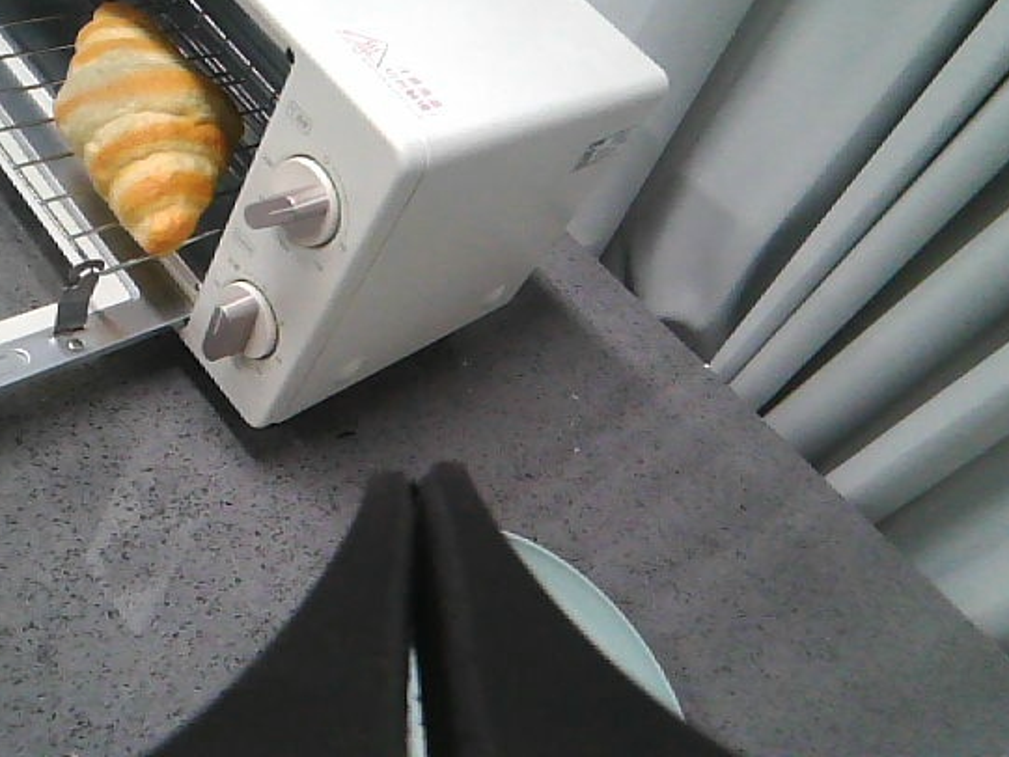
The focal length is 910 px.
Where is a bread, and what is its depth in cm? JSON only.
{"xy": [153, 131], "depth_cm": 40.3}
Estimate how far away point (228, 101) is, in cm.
43.6
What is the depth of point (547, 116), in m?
0.38
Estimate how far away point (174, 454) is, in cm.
43.9
